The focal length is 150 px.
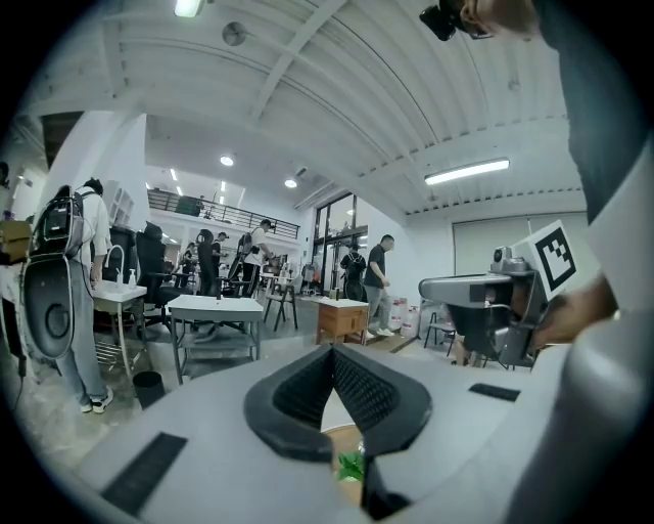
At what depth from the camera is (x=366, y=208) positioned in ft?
16.791

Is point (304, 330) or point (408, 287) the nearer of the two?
point (304, 330)

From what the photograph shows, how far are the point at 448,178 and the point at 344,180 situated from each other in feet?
5.018

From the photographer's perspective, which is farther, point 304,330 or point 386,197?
point 386,197

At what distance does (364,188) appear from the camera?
2.569 metres

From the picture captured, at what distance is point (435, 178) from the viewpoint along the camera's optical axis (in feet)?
5.643

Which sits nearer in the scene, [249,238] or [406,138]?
[406,138]

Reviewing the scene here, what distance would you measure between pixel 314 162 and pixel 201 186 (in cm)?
697.0

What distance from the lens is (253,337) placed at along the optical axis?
1.275 m

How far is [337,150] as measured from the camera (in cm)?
192.2

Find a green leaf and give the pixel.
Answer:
[353, 468]

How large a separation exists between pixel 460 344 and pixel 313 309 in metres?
2.992

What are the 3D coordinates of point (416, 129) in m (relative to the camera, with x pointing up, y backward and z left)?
(1.612, -1.361, -1.052)

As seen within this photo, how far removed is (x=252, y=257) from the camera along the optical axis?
2306mm

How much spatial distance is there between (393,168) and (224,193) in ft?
24.790

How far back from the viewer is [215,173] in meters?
5.432

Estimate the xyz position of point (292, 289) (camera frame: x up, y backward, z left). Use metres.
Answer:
(-0.364, -2.079, 0.504)

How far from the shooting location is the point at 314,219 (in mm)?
7031
